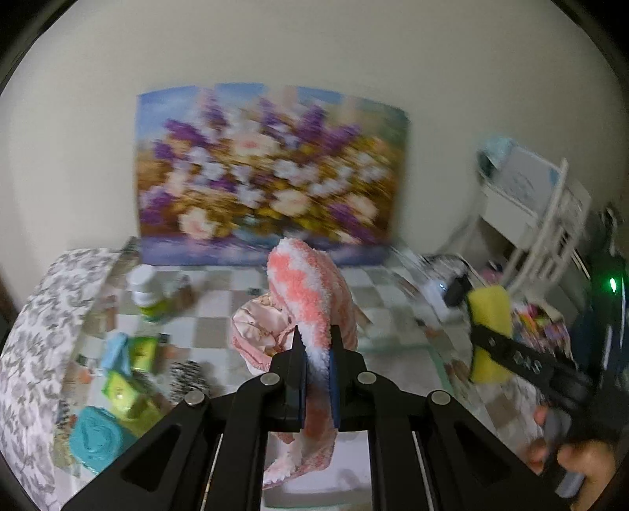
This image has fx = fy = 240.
Work out how far the flower painting at [267, 169] is from the camera's viewpoint.
Answer: 0.454 meters
I want to know how far the pink quilted pouch at [256, 334] is from the camera.
Answer: 0.120 meters
Tell me the distance from the viewpoint to the white jar at [148, 291].
Answer: 0.319 meters
What's the depth of pixel [218, 316] in this frame?
Answer: 0.413 meters
What's the camera's distance to the pink-and-white fuzzy cloth at [307, 287]?
Answer: 0.109 meters
please estimate depth for pixel [197, 218]
Answer: 0.464 meters
Work out which of pixel [340, 461] and pixel [204, 224] is closer to the camera.
Answer: Pixel [340, 461]
